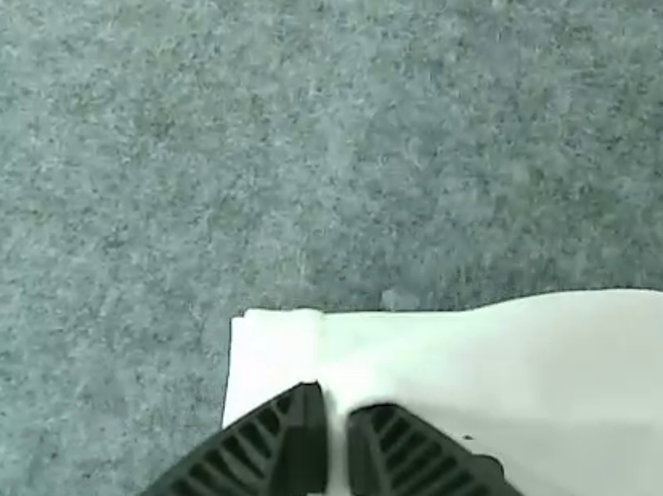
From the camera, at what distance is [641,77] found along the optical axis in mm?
221

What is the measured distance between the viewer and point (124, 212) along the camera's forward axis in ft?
0.688

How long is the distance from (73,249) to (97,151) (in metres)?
0.029

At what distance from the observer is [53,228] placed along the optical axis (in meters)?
0.209

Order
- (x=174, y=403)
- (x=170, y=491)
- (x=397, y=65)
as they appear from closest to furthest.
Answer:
(x=170, y=491) → (x=174, y=403) → (x=397, y=65)

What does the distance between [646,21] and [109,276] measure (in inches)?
7.03

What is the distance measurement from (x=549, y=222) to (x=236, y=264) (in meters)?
0.092

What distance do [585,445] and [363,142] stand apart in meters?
0.105

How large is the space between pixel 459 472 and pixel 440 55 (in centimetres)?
15.0

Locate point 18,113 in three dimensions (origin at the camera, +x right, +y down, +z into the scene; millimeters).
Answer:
(-90, -39, 217)

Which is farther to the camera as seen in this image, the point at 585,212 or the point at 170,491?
the point at 585,212

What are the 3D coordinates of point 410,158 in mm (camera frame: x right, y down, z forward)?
(23, -26, 214)

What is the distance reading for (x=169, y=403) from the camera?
197mm

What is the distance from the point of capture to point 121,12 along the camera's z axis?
8.84 inches

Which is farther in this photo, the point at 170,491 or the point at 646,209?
the point at 646,209

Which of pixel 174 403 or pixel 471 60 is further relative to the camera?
pixel 471 60

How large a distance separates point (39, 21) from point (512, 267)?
0.157m

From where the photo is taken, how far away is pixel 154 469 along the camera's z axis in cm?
19.3

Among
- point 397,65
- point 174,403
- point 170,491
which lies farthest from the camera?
point 397,65

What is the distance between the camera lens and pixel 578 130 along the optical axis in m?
0.217

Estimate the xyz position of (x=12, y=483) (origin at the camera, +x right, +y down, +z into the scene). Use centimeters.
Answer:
(-8.4, 6.2, 19.2)

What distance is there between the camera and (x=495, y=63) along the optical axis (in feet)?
0.728

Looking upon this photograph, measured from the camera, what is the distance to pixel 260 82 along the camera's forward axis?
220mm
